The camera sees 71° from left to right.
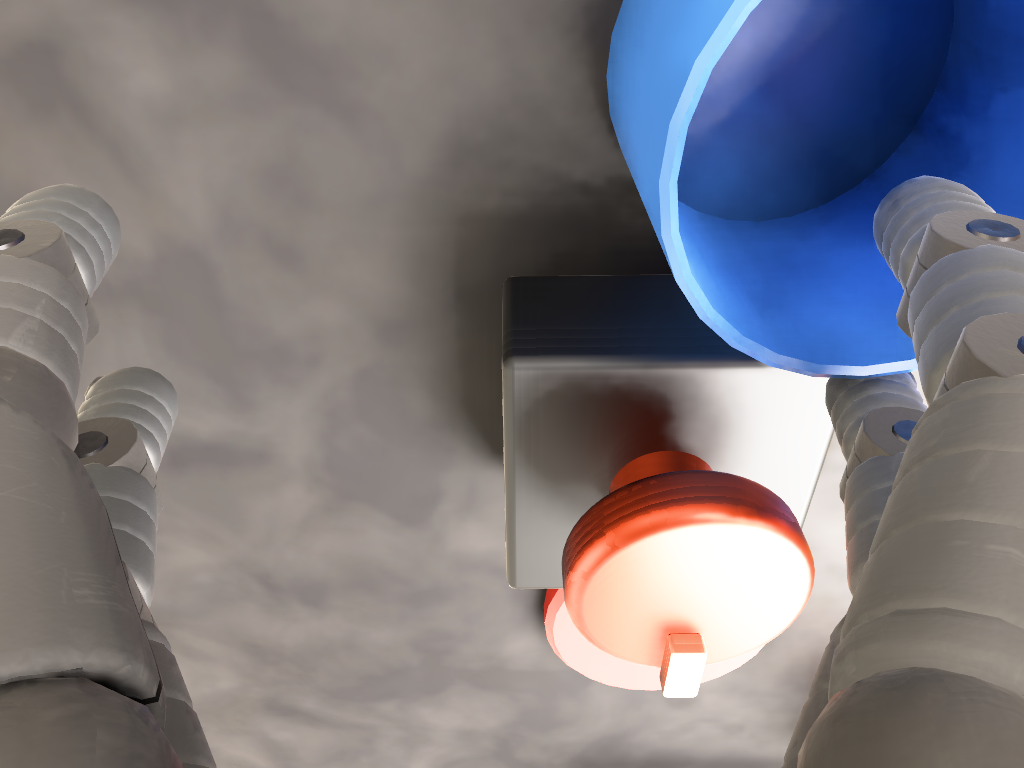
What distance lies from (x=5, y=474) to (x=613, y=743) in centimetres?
34.4

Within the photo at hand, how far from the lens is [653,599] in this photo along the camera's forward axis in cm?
15.2

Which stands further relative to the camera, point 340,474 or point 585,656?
point 585,656

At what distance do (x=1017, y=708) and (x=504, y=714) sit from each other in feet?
1.046

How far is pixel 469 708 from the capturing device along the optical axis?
1.073 feet

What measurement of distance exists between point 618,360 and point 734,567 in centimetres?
5.0

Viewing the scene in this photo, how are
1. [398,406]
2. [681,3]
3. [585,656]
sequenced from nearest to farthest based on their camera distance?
[681,3] < [398,406] < [585,656]

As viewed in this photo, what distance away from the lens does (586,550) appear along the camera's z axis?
5.78 inches

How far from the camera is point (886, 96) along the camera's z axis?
16.7cm

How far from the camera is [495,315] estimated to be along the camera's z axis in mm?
205

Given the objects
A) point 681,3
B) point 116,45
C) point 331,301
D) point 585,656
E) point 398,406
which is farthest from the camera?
point 585,656

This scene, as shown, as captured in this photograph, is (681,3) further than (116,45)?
No

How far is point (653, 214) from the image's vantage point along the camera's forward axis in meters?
0.122

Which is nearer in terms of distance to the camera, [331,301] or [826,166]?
[826,166]

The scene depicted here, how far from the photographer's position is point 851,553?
110 millimetres

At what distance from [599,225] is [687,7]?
0.078m

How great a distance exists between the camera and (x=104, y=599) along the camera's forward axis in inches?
2.14

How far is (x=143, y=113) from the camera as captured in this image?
0.171 meters

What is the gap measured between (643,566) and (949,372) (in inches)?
3.15

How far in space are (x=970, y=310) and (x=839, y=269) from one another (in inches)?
3.09

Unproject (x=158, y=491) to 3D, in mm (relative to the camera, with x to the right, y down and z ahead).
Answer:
(-64, 20, 130)

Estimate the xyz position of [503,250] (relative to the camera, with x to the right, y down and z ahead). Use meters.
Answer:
(-0.002, -0.036, 0.193)

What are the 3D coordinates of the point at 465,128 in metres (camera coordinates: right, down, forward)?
(-0.011, -0.062, 0.174)
